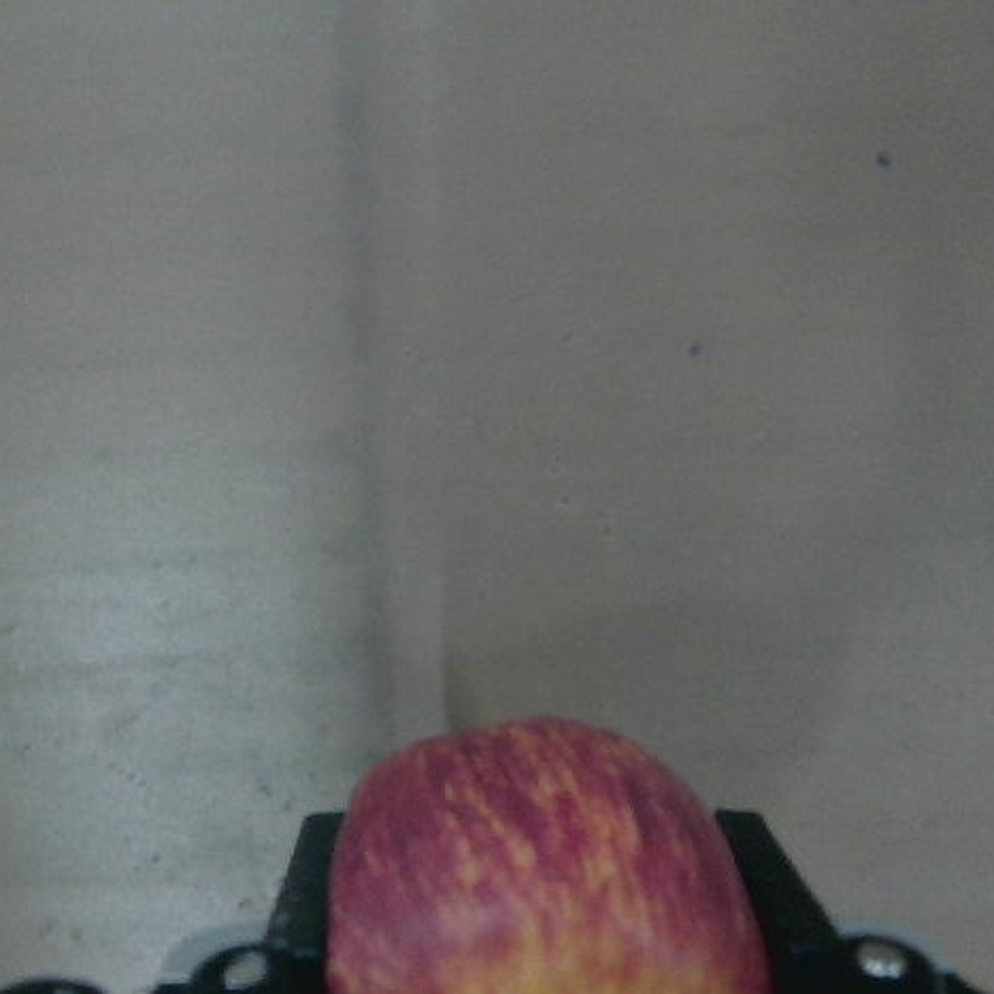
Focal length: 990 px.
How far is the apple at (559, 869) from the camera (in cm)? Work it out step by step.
Real span: about 5.2 cm
Edge pixels: (333, 869), (735, 869)
Span in pixels = 735 - 333 = 402 px
Depth = focal length * real span / span in pixels = 990 * 5.2 / 402 = 12.8 cm
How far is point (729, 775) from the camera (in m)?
0.191
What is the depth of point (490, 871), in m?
0.121
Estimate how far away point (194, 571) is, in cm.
19.3
